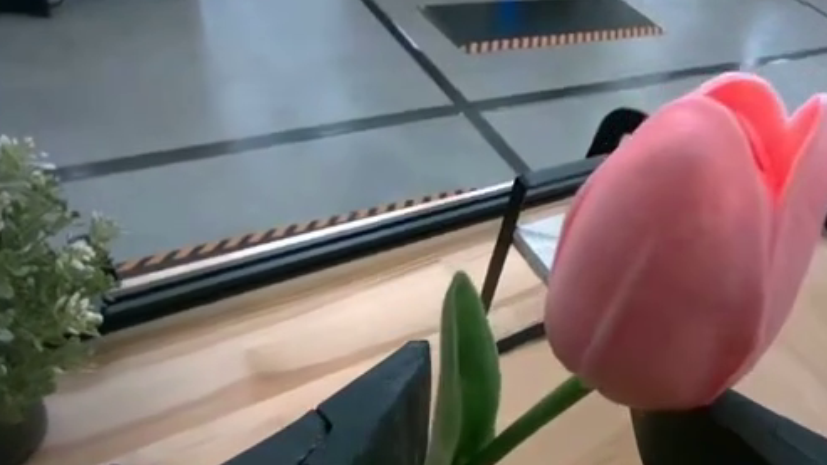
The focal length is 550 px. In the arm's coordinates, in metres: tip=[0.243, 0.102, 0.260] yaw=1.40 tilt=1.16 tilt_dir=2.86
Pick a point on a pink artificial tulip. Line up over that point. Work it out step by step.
Pink artificial tulip: pixel (686, 249)
Going straight down, the gripper lands at: (538, 372)
Gap right in the picture ≈ 0.002 m
Gap up in the picture ≈ -0.017 m, ignoring height (the point only appears above the landing spot because of the viewpoint)
Picture right, in the arm's axes = (cos(yaw), sin(yaw)) = (cos(1.40), sin(1.40)) = (0.170, 0.985)
Picture up, in the arm's axes = (-sin(yaw), cos(yaw)) = (-0.985, 0.170)
Move = gap right · picture right + gap up · picture up = 0.002 · (0.170, 0.985) + (-0.017) · (-0.985, 0.170) = (0.017, -0.001) m
Target = tip + move = (0.243, 0.102) + (0.017, -0.001) = (0.260, 0.101) m
Length of the move = √(0.017² + (-0.001)²) = 0.017 m
Lined up already (within 0.02 m)? 0.017 < 0.02, so yes
